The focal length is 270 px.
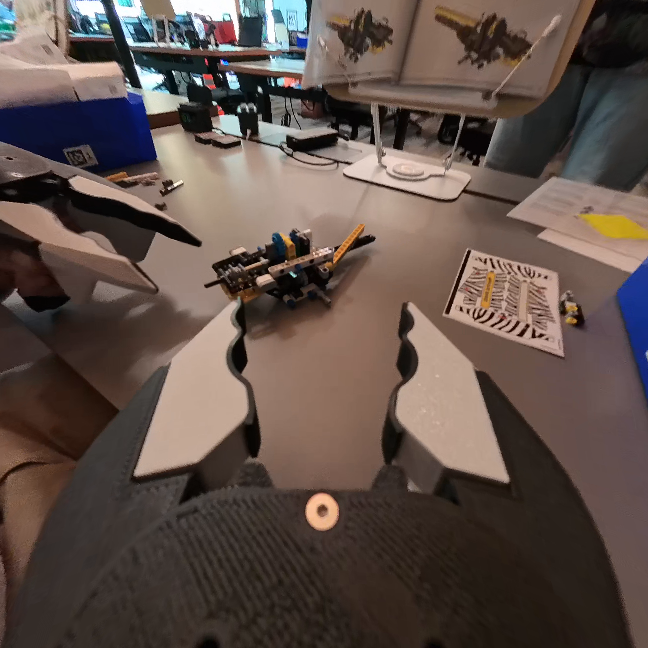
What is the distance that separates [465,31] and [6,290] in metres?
0.58

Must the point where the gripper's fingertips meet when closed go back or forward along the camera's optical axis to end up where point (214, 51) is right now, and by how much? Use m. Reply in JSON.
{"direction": "forward", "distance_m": 1.759}

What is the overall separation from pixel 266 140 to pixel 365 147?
25.2 centimetres

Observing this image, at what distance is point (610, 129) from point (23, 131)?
108.2 cm

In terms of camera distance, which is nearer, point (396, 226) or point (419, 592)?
point (419, 592)

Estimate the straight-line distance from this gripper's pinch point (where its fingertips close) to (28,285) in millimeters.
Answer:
245

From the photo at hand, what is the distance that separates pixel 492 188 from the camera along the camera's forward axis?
1.706 ft

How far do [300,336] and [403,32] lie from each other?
43.2 centimetres

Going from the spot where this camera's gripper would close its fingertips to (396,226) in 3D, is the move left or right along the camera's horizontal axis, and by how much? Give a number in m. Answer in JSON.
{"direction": "right", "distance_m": 0.107}

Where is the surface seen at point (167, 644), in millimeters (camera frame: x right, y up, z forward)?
(-21, -43, 37)

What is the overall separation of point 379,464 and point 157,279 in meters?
0.29

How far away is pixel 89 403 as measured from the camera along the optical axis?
226 mm

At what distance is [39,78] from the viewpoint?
0.39 metres

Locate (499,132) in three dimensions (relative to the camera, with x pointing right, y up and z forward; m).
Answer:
(0.515, 0.562, 0.797)

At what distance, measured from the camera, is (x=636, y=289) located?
0.27 m

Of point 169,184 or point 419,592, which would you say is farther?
point 169,184

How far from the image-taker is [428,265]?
1.098ft

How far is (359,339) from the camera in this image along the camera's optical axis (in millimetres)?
249

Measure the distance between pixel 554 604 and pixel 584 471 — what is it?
0.20 m

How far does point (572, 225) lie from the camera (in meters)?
0.42

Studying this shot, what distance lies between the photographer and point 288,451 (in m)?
0.18

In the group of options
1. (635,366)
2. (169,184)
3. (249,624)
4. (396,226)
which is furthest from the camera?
(169,184)

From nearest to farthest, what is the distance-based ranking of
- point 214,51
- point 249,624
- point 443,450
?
point 249,624 < point 443,450 < point 214,51

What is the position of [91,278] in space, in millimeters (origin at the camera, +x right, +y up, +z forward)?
(-161, 31, 189)

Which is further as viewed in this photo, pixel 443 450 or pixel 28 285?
pixel 28 285

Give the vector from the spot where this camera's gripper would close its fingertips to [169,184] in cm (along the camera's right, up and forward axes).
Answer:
(-26.6, 22.6, 31.5)

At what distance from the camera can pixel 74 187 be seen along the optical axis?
20.7 cm
